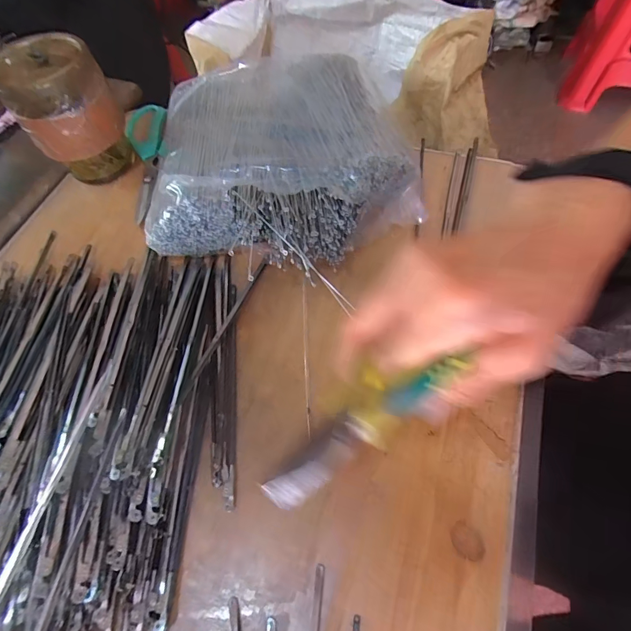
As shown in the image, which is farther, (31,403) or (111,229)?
(111,229)

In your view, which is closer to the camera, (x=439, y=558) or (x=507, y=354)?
(x=507, y=354)

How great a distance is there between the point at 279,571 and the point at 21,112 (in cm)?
40.6

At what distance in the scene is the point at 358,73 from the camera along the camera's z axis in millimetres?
386

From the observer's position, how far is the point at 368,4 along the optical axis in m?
0.433

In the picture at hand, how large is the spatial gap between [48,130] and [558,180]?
396 millimetres

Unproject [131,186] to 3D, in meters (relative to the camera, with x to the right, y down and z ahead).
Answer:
(-0.191, -0.133, 0.399)

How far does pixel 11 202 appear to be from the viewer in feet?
1.284

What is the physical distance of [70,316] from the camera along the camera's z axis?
297mm

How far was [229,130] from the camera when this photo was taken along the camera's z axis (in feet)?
1.107

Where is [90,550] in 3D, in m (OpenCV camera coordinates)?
(-0.126, 0.132, 0.216)

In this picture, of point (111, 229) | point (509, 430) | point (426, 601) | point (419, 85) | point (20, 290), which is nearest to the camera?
point (426, 601)

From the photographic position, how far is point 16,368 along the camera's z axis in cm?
28.4

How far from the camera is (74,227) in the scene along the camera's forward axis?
0.375 metres

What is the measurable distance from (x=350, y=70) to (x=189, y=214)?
23.0 centimetres

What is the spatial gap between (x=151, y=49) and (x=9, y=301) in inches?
28.15

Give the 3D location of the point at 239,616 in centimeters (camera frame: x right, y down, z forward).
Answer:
(-4.3, 17.1, 21.9)

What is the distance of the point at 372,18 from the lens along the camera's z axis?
447mm

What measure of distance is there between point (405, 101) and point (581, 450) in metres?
0.417

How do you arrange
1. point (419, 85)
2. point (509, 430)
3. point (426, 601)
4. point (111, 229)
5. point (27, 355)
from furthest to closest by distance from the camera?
point (419, 85) > point (111, 229) > point (27, 355) > point (509, 430) > point (426, 601)

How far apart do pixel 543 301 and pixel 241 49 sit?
18.29 inches

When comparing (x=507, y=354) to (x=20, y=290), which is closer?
(x=507, y=354)

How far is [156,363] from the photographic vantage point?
0.276 meters
